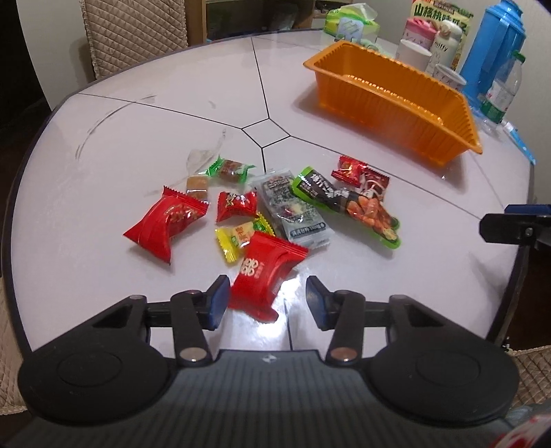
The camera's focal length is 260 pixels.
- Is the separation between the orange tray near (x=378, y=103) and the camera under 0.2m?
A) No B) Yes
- A)
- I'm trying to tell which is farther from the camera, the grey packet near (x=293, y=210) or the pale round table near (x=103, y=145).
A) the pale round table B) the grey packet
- A)
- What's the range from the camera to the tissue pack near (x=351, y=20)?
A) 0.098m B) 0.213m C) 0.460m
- C)
